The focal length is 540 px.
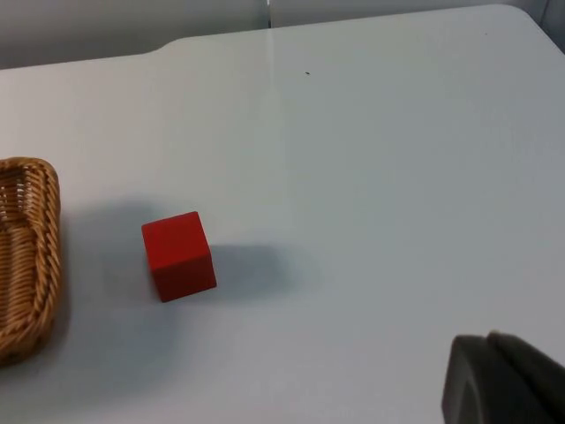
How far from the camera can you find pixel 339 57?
70.2 centimetres

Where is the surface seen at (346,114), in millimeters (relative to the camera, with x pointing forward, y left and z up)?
(625, -75, 131)

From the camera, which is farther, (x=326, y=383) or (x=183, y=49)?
(x=183, y=49)

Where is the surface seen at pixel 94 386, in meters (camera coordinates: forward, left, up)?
(0.416, 0.144, -0.122)

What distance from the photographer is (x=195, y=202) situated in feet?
1.774

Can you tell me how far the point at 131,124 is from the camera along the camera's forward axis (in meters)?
0.626

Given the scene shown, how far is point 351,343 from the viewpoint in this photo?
431 millimetres

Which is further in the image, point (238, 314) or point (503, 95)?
point (503, 95)

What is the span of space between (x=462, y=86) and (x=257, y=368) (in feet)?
1.422

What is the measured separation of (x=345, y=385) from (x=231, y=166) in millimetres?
269

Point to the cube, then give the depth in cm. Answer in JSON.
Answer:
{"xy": [179, 254], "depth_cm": 43.2}

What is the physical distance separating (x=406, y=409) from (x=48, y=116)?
0.516 m

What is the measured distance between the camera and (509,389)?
0.094 m

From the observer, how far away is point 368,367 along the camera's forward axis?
0.417 meters

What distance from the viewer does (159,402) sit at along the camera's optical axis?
1.331ft

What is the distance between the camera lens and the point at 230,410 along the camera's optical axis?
39.9 cm

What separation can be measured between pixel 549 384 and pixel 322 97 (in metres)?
0.581

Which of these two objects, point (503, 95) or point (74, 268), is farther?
point (503, 95)
